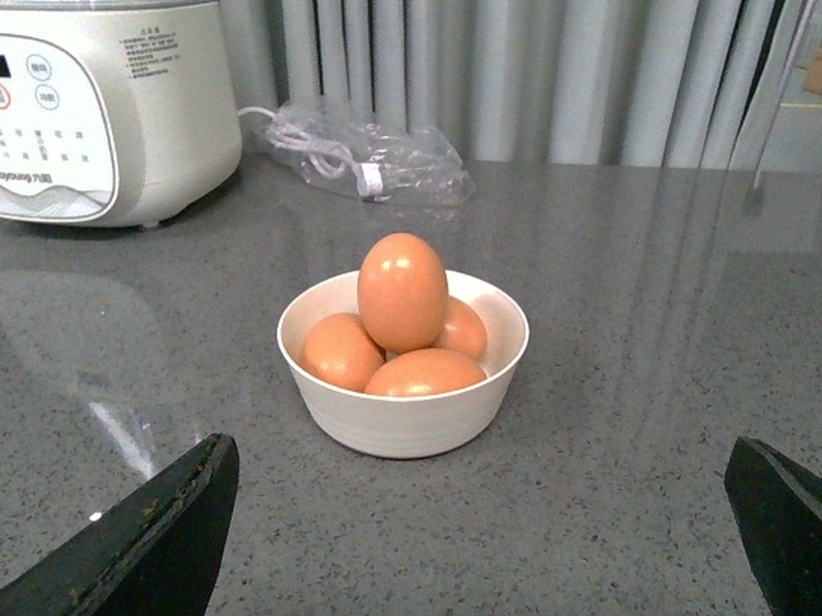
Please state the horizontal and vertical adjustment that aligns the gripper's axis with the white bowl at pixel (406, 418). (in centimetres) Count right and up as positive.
-1.5, -8.7

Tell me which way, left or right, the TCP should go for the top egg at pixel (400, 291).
left

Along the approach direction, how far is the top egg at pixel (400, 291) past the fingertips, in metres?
0.161

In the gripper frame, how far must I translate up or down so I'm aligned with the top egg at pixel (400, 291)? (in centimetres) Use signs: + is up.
-5.3

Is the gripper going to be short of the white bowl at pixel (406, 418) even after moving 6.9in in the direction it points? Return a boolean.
False

